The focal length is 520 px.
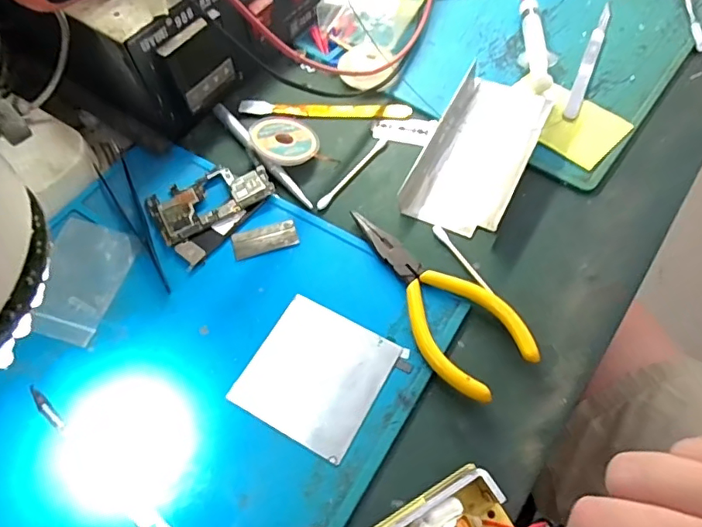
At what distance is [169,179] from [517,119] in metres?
0.236

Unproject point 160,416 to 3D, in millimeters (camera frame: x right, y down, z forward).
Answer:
(-97, 78, 262)

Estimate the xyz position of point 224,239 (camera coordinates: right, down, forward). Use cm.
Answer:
(-7.6, -1.4, 31.1)

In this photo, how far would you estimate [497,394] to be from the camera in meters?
0.261

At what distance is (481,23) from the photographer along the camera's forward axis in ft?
1.310

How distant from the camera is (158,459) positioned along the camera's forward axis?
0.251 metres

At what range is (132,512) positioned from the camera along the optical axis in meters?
0.240

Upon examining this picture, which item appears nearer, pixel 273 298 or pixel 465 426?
pixel 465 426

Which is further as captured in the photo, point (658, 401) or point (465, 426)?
point (658, 401)

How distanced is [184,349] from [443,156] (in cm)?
20.0

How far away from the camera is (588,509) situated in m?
0.166

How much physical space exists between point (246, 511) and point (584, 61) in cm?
36.2

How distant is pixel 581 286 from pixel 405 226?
10.5cm

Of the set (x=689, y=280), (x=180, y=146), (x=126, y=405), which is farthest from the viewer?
(x=689, y=280)

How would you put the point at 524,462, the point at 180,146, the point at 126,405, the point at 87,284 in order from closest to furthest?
the point at 524,462
the point at 126,405
the point at 87,284
the point at 180,146

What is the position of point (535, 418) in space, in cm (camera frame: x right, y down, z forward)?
(9.1, 7.6, 25.3)

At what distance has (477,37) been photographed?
39.3 cm

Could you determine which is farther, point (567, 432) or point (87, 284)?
point (567, 432)

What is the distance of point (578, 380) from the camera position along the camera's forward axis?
0.260m

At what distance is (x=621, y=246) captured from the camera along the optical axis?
0.297m

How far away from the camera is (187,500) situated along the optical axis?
241 mm

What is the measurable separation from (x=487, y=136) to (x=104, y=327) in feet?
0.865

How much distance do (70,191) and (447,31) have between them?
295mm
